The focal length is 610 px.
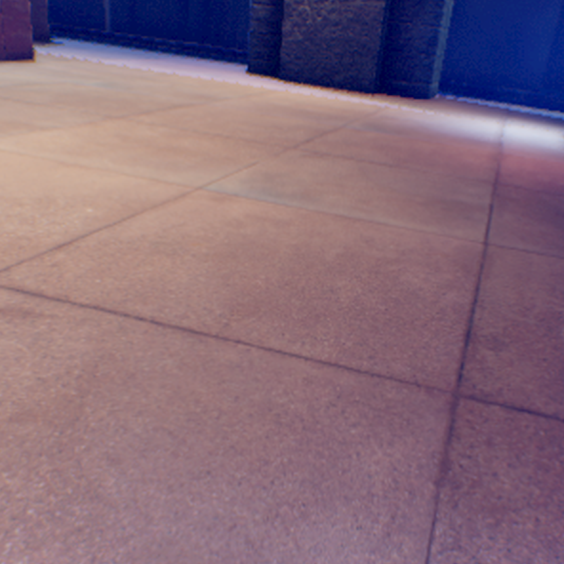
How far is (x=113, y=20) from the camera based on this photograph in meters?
22.8

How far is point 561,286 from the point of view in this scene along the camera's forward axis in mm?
2447

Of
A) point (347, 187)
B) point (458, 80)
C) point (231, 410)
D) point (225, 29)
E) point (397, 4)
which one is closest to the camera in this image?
point (231, 410)

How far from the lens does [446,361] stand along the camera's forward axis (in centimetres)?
178

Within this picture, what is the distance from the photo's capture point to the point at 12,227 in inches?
99.6

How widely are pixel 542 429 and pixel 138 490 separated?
982 mm

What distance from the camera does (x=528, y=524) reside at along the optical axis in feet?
3.82

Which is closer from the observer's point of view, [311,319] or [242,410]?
[242,410]

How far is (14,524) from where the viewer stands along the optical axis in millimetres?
1101

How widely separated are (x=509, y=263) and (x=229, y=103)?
471cm

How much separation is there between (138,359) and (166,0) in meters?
24.5

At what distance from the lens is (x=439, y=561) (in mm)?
1067

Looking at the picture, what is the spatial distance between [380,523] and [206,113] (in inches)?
207

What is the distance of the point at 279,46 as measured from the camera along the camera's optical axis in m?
9.95

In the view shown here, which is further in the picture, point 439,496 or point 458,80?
point 458,80

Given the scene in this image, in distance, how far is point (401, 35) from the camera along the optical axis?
9.25 m

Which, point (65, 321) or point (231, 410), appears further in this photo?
point (65, 321)

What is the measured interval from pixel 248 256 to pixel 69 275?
672 millimetres

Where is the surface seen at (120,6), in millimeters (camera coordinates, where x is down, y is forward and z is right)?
(-9619, 22752, -5551)

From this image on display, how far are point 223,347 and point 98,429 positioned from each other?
18.7 inches

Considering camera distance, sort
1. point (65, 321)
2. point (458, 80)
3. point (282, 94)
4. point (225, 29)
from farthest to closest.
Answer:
point (225, 29) → point (458, 80) → point (282, 94) → point (65, 321)

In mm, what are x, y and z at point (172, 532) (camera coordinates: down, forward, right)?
(457, 1102, -195)

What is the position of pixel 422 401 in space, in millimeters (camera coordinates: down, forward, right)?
(317, 1563, 373)
